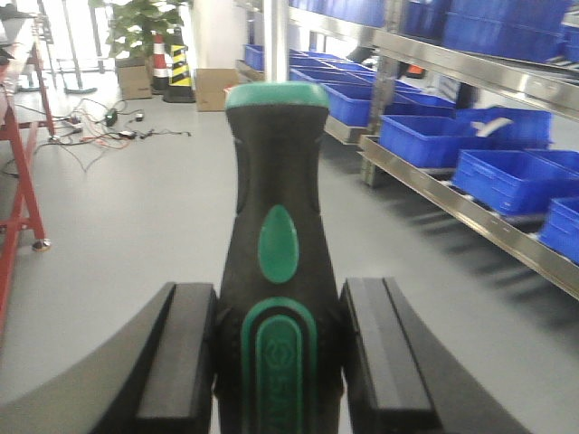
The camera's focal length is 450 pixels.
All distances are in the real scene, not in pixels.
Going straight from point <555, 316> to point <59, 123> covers 3.32m.
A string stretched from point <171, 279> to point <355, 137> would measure 1.30m.
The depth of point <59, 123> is 3.36m.
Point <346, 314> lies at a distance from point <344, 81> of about 2.94m.
